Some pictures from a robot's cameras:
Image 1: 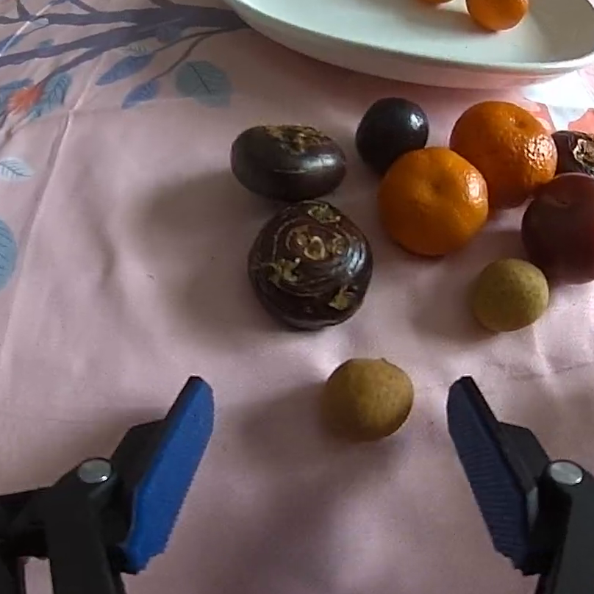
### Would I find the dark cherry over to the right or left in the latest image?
Right.

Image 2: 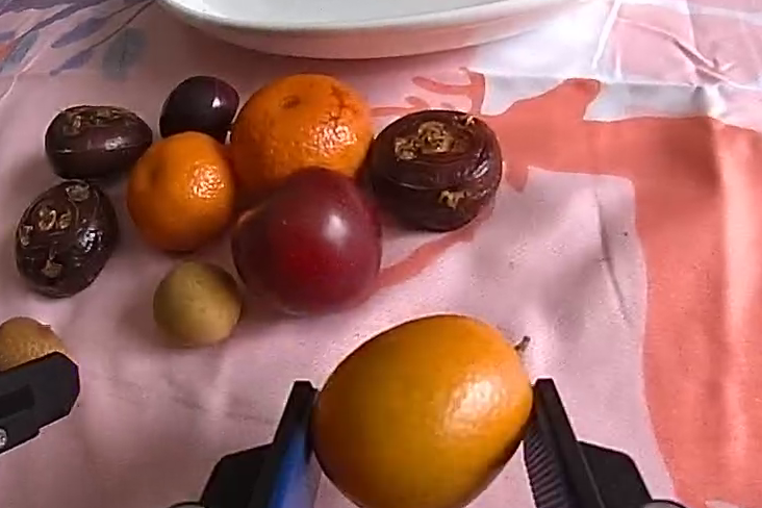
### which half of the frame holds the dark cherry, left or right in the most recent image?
Left.

